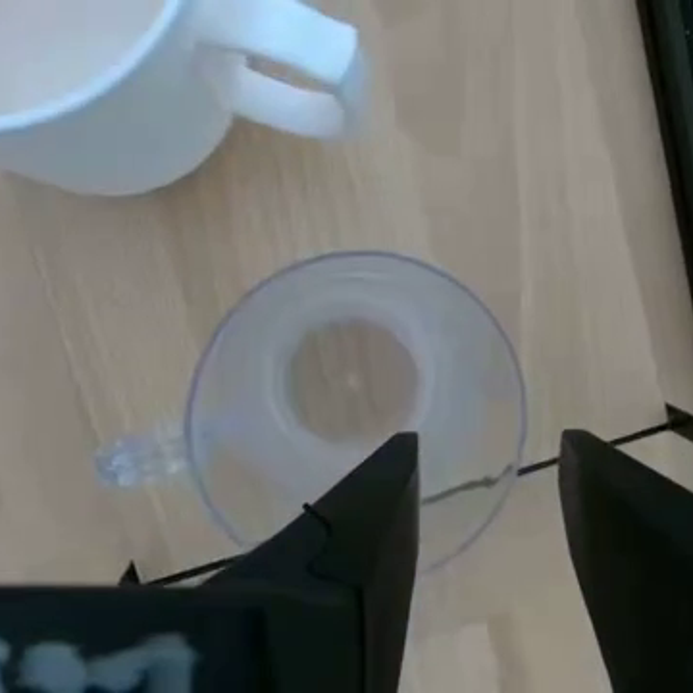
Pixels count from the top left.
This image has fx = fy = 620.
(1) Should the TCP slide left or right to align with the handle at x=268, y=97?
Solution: left
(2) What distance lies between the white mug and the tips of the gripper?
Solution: ~9.5 cm
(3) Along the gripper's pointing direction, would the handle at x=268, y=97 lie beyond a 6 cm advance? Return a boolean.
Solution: true
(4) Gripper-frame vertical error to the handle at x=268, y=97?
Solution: 6.1 cm up
